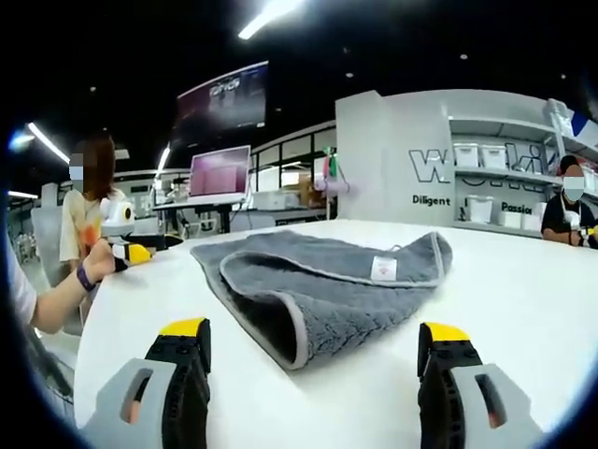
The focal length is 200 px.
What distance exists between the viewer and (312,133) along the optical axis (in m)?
3.901

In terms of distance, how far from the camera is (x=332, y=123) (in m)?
3.493

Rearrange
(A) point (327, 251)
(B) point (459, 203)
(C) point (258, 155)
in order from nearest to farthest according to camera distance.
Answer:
(A) point (327, 251) → (B) point (459, 203) → (C) point (258, 155)

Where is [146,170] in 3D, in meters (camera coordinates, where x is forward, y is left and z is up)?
(4.080, 4.819, 1.879)

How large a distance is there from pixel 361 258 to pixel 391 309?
15.5 centimetres

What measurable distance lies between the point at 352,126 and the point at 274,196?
5.235 feet

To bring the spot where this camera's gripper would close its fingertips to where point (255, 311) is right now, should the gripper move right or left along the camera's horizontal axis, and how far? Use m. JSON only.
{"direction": "left", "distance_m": 0.063}

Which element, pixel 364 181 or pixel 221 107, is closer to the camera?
pixel 221 107

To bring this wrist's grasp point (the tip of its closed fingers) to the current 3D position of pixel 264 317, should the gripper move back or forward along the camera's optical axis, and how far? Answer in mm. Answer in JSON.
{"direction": "forward", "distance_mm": 36}

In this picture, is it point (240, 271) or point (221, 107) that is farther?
point (221, 107)

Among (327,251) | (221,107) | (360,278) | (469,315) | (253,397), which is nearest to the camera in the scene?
(253,397)

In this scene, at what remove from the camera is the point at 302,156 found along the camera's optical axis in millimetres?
4217

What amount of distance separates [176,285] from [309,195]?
9.219 feet

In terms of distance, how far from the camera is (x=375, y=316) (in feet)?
0.446

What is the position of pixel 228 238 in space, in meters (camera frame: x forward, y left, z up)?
(0.601, 0.265, -0.010)

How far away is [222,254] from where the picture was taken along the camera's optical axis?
0.368 m

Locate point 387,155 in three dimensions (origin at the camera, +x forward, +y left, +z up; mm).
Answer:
(2540, -1097, 1135)

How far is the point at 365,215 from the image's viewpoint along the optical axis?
2783mm

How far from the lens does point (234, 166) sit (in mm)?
828

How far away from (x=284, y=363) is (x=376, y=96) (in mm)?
3261

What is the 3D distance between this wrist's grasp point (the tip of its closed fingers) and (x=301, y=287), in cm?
9.4

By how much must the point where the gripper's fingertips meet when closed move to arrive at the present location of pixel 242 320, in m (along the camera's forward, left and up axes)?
(0.042, 0.077, -0.026)

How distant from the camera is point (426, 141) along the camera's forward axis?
2163mm

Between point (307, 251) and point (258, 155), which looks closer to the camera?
point (307, 251)

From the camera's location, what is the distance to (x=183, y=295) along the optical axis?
214 millimetres

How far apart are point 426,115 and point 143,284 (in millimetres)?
3166

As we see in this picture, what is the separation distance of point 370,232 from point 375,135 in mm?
2406
